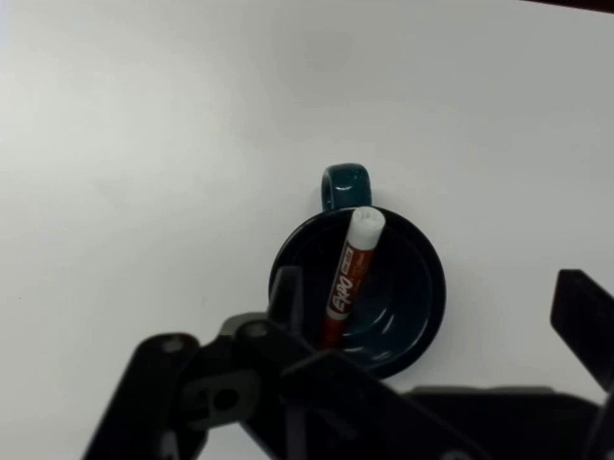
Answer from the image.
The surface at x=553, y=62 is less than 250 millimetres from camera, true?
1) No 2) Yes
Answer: 1
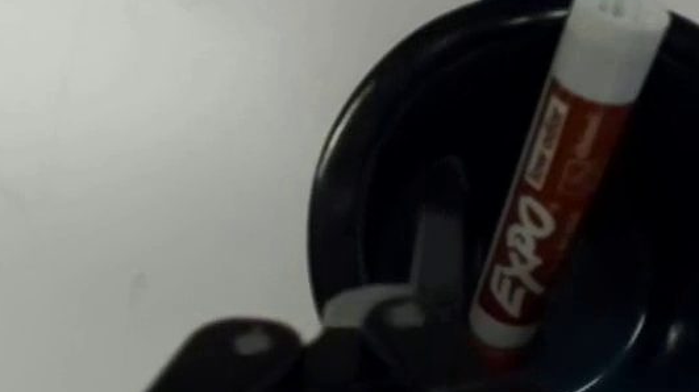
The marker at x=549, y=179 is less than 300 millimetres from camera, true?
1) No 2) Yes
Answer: 2
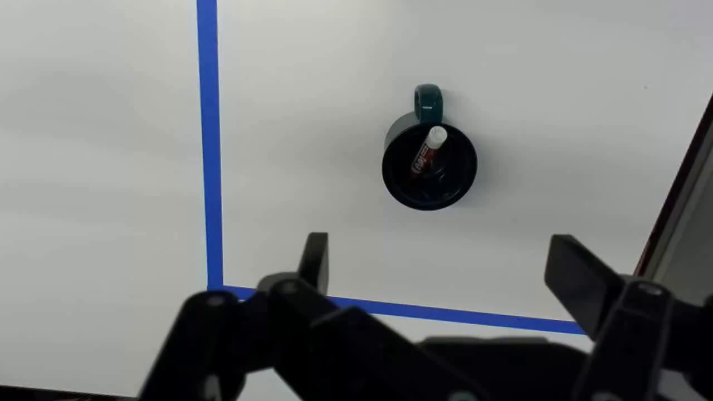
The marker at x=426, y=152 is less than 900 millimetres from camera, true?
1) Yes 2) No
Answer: 1
